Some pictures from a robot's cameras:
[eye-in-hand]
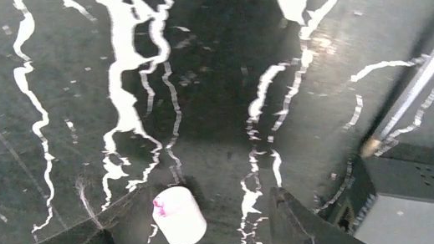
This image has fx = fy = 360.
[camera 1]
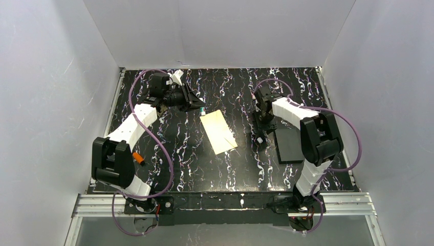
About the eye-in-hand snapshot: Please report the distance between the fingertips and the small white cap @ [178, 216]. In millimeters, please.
27
